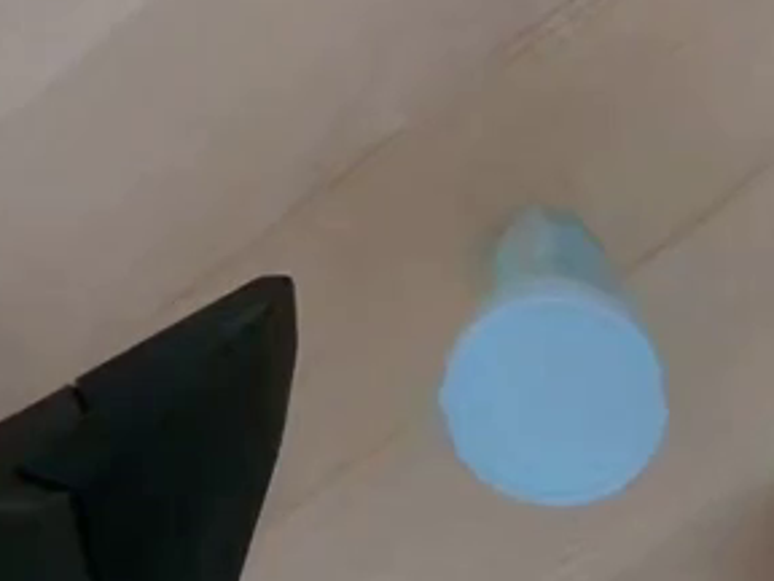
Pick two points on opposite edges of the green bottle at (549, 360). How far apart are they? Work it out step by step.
Real size: about 2.5 cm
Edge pixels: (469, 325), (666, 411)
Size in the image = sqrt((666 - 469)^2 + (411 - 325)^2) = 215 px
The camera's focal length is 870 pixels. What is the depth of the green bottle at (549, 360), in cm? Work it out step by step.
Distance = focal length * real size / size in the image = 870 * 2.5 / 215 = 10.1 cm
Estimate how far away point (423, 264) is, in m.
0.16
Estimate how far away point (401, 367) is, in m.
0.17
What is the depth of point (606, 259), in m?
0.16
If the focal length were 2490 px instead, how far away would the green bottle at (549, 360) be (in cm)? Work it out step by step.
Distance = focal length * real size / size in the image = 2490 * 2.5 / 215 = 29.0 cm
